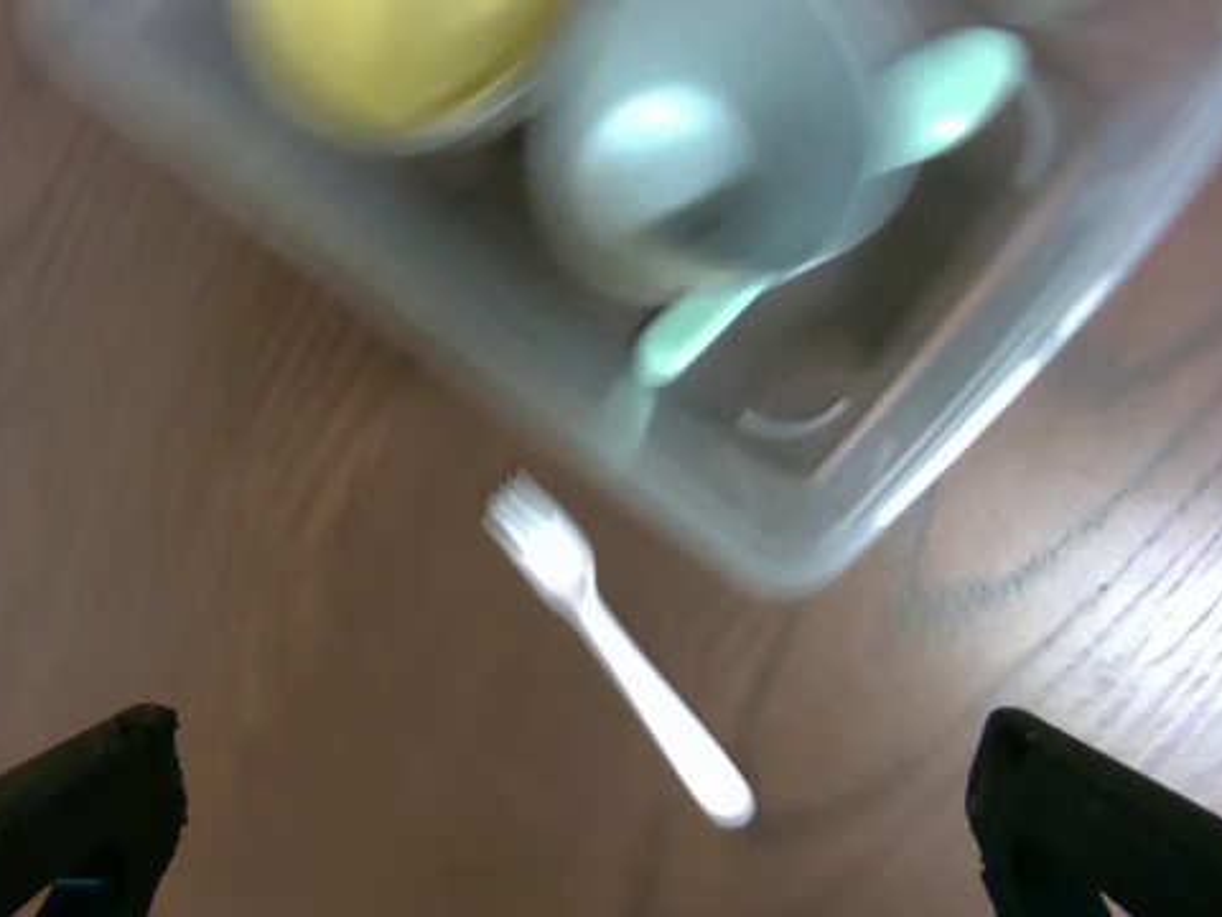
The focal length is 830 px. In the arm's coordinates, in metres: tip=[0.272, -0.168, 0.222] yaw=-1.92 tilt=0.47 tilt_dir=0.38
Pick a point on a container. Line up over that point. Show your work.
Container: at (871, 368)
Where the gripper would land: (757, 486)
Offset right in the picture: about 0.039 m
Offset up in the picture: about 0.045 m
Picture right, in the arm's axes = (cos(yaw), sin(yaw)) = (cos(-1.92), sin(-1.92)) = (-0.342, -0.940)
Picture up, in the arm's axes = (-sin(yaw), cos(yaw)) = (0.940, -0.342)
Move = offset right * picture right + offset up * picture up = 0.039 * (-0.342, -0.940) + 0.045 * (0.940, -0.342) = (0.029, -0.052) m
New position = tip + move = (0.272, -0.168) + (0.029, -0.052) = (0.301, -0.220) m
Length of the move = sqrt(0.029^2 + (-0.052)^2) = 0.060 m
Lined up already (within 0.02 m)? 0.060 >= 0.02, so no
